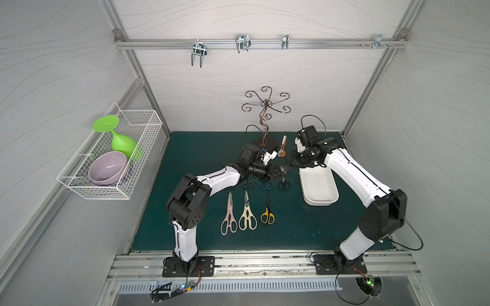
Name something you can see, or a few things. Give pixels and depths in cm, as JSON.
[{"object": "pink scissors", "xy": [231, 222], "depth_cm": 86.4}, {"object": "green plastic goblet", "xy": [133, 151], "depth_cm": 62.7}, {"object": "white wire basket", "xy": [111, 161], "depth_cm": 62.9}, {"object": "lilac bowl", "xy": [111, 166], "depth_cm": 64.6}, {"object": "aluminium base rail", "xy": [244, 265], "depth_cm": 76.6}]
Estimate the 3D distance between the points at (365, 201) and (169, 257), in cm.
75.8
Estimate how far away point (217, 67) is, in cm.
93.7
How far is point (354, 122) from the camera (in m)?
1.17
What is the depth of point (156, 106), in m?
1.07
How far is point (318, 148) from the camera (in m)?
0.60
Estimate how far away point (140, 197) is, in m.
0.95
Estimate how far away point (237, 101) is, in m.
1.09
